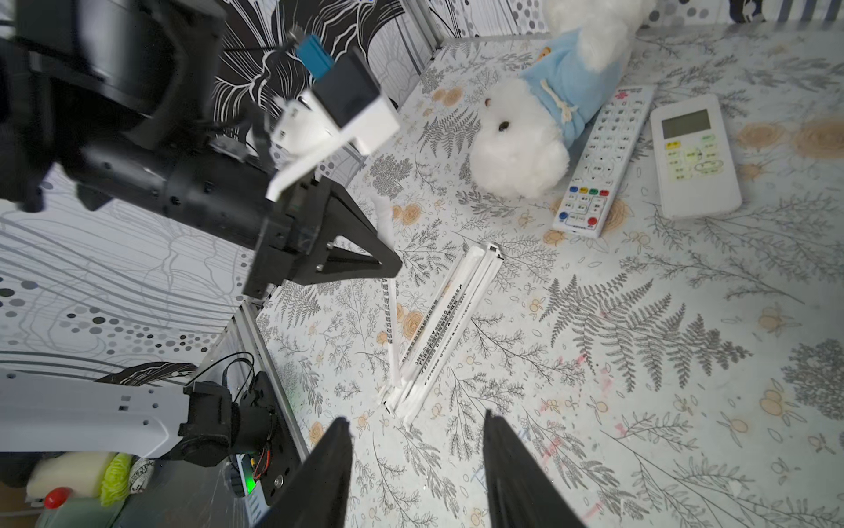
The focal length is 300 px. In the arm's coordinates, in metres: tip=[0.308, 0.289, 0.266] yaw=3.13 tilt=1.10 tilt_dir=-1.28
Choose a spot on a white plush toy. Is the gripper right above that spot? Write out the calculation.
White plush toy: at (537, 111)
Going straight down, the gripper lands at: (555, 451)
Offset right in the image ~ 0.067 m, ignoring height (the point only appears left of the landing spot because of the viewpoint)
Offset up in the image ~ 0.295 m
Image right, in the arm's axes = (cos(yaw), sin(yaw)) = (cos(3.13), sin(3.13)) = (-1.000, 0.012)
Image up, in the arm's axes = (-sin(yaw), cos(yaw)) = (-0.012, -1.000)
Move = offset right * image right + offset up * image up = 0.067 * (-1.000, 0.012) + 0.295 * (-0.012, -1.000) = (-0.071, -0.294) m
New position = tip + move = (0.308, 0.289) + (-0.071, -0.294) = (0.237, -0.005) m
Distance to move = sqrt((-0.071)**2 + (-0.294)**2) = 0.302 m
Lined up (within 0.02 m)? 0.302 >= 0.02, so no
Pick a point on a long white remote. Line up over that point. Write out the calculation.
Long white remote: at (622, 116)
Going straight down, the gripper lands at: (555, 451)
Offset right in the image ~ 0.148 m
Offset up in the image ~ 0.306 m
Image right, in the arm's axes = (cos(yaw), sin(yaw)) = (cos(3.13), sin(3.13)) = (-1.000, 0.012)
Image up, in the arm's axes = (-sin(yaw), cos(yaw)) = (-0.012, -1.000)
Move = offset right * image right + offset up * image up = 0.148 * (-1.000, 0.012) + 0.306 * (-0.012, -1.000) = (-0.152, -0.304) m
New position = tip + move = (0.308, 0.289) + (-0.152, -0.304) = (0.156, -0.015) m
Distance to move = sqrt((-0.152)**2 + (-0.304)**2) = 0.340 m
Lined up already (within 0.02 m)? 0.340 >= 0.02, so no
